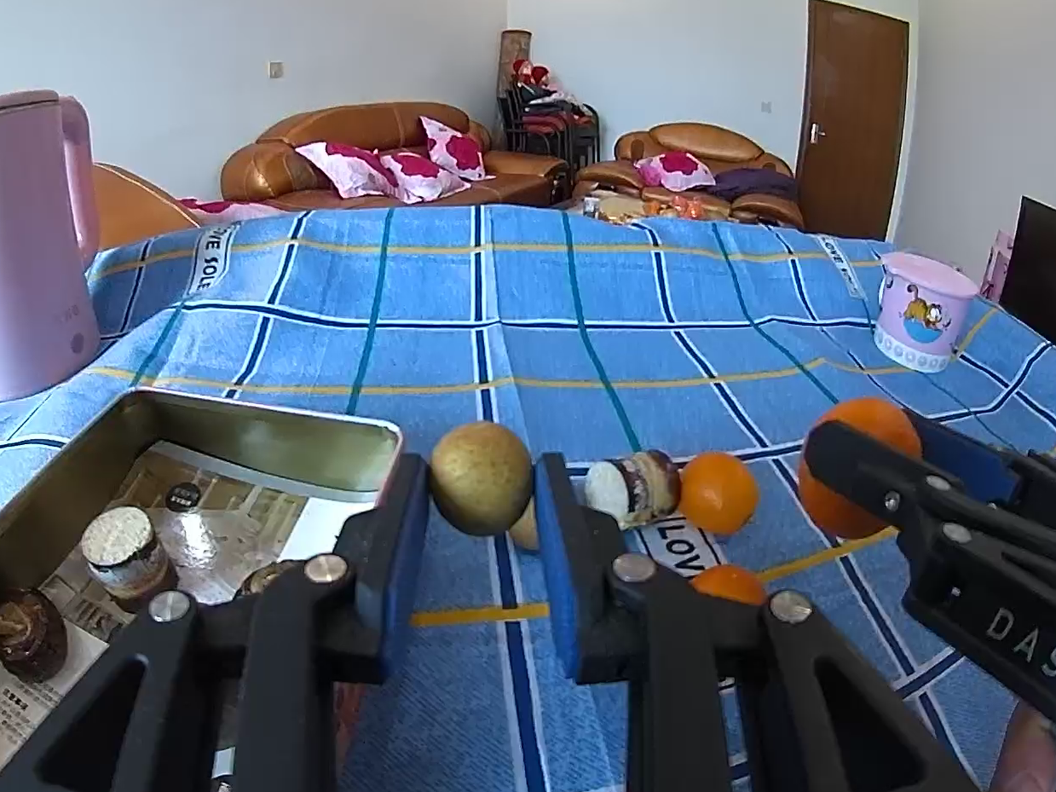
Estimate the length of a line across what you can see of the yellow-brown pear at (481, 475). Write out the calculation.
Real size ~ 2.7 cm
Edge pixels: (481, 421), (481, 536)
Apparent size = 536 - 421 = 115 px
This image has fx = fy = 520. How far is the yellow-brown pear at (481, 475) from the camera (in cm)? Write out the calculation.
Distance from the camera = focal length * real size / apparent size = 520 * 2.7 / 115 = 12.2 cm
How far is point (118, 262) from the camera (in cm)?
40.8
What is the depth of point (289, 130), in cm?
236.2
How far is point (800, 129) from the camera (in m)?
3.311
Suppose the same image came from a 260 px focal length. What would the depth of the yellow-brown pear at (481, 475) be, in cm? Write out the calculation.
Distance from the camera = focal length * real size / apparent size = 260 * 2.7 / 115 = 6.1 cm
